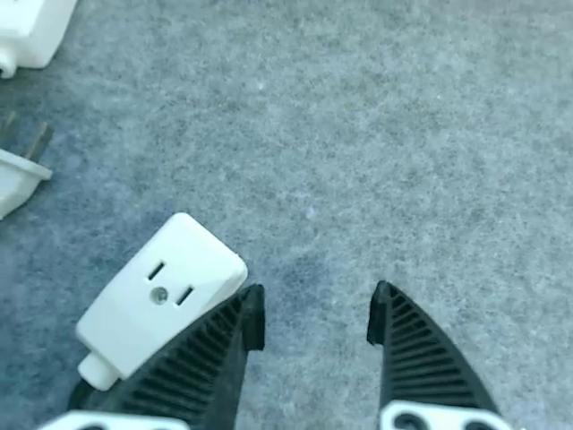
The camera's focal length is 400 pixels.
<question>What's the camera depth reading for the single socket near <162, 296>?
A. 200 mm B. 127 mm</question>
<answer>B. 127 mm</answer>
<question>Estimate the distance between the camera and pixel <349, 246>.
A. 95 mm B. 151 mm</question>
<answer>B. 151 mm</answer>
<question>Depth of pixel <18, 119> from the viewer?
A. 89 mm B. 151 mm</question>
<answer>B. 151 mm</answer>
<question>Would you say pixel <139, 321> is behind pixel <432, 262>, depth-wise, from the camera's view?
A. Yes B. No</question>
<answer>B. No</answer>
